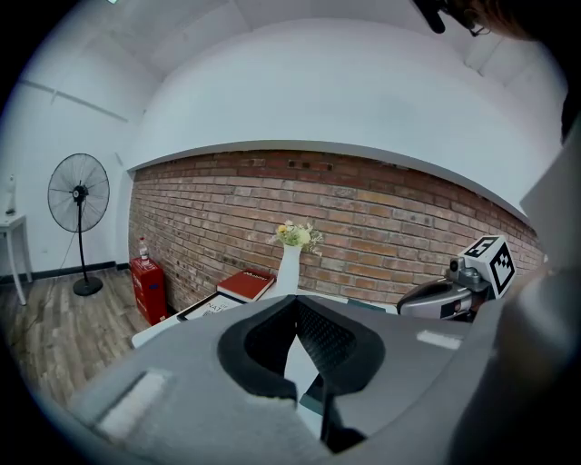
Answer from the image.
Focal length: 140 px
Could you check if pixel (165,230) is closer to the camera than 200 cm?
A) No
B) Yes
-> B) Yes
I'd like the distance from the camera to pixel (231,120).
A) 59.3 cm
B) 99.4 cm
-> A) 59.3 cm
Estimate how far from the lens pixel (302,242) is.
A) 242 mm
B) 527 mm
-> B) 527 mm
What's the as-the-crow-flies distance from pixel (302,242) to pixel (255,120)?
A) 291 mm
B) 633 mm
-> B) 633 mm
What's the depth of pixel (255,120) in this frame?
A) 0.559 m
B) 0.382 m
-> A) 0.559 m
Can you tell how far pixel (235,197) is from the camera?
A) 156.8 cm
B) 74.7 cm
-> B) 74.7 cm
